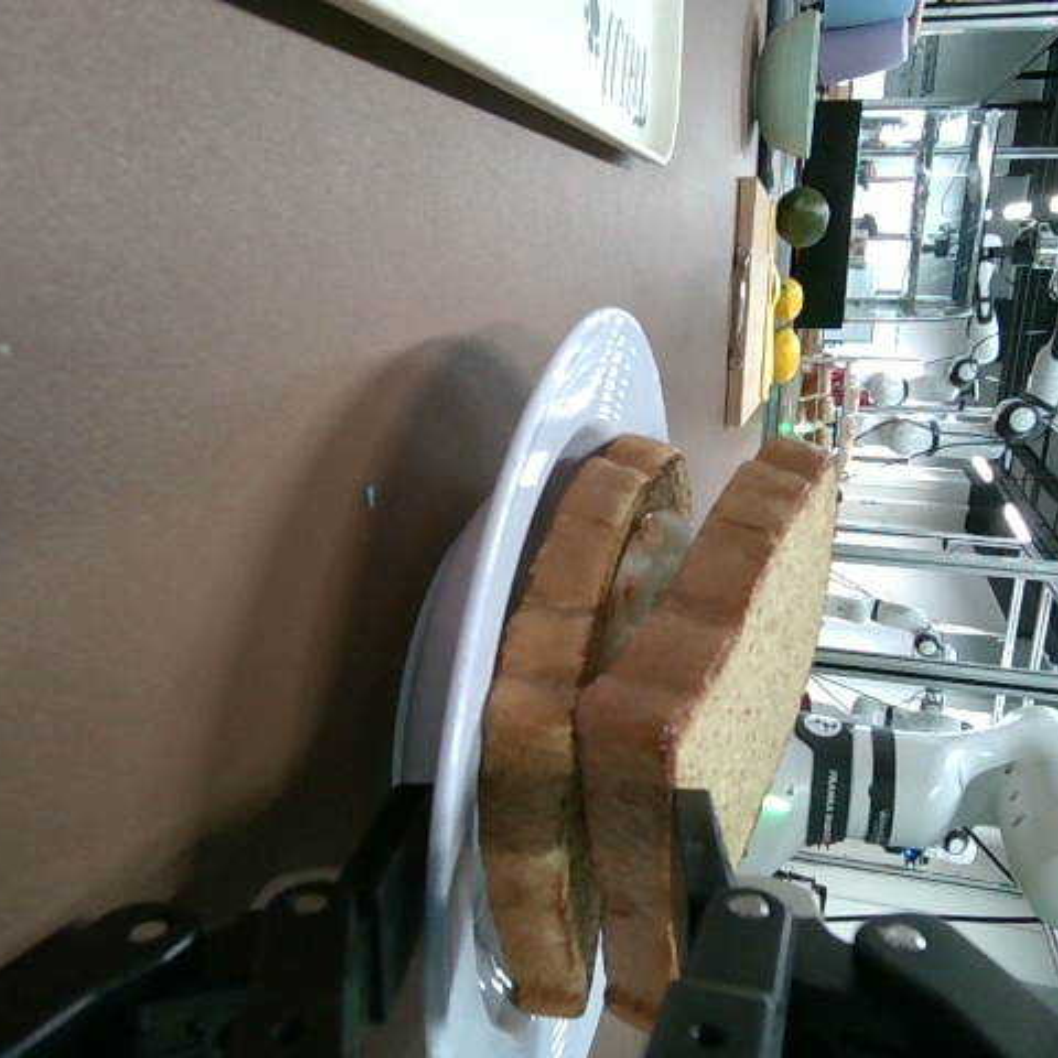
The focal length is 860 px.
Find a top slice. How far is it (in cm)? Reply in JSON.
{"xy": [743, 598], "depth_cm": 18.1}
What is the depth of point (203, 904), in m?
0.132
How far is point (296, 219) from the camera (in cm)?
14.0
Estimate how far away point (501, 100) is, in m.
0.221
